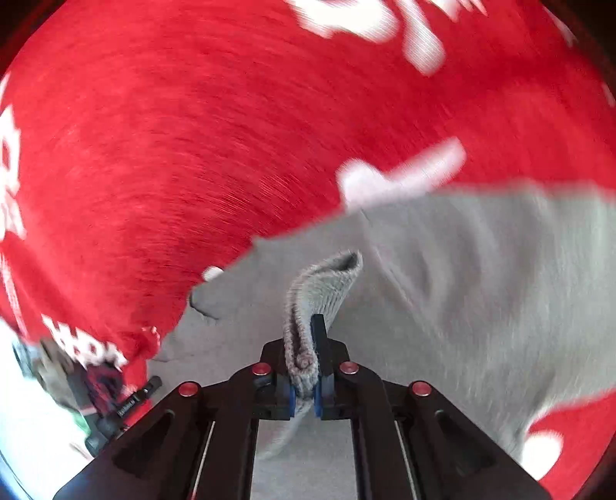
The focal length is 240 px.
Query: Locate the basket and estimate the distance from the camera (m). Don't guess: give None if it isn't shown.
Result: None
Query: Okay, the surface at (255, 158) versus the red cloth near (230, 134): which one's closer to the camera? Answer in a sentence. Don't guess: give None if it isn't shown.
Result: The nearer to the camera, of the surface at (255, 158) and the red cloth near (230, 134), is the red cloth near (230, 134).
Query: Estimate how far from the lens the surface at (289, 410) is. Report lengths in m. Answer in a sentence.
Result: The surface at (289, 410) sits 0.068 m from the camera.
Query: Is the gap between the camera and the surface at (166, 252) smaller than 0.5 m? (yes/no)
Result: Yes.
